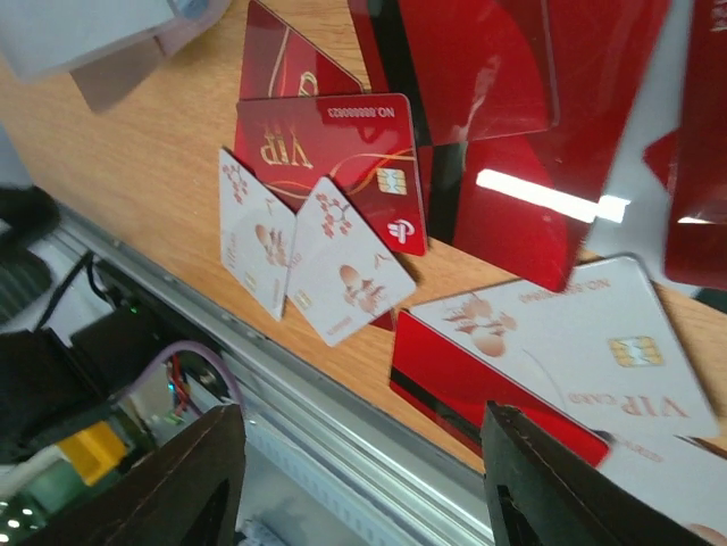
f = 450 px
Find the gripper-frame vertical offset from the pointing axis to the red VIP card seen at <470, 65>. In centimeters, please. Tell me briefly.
That's 7.0 centimetres up, gripper frame.
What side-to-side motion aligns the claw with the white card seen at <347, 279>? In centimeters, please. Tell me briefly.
From here, 0.7 centimetres left.
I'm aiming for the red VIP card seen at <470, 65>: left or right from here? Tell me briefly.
Looks like right.
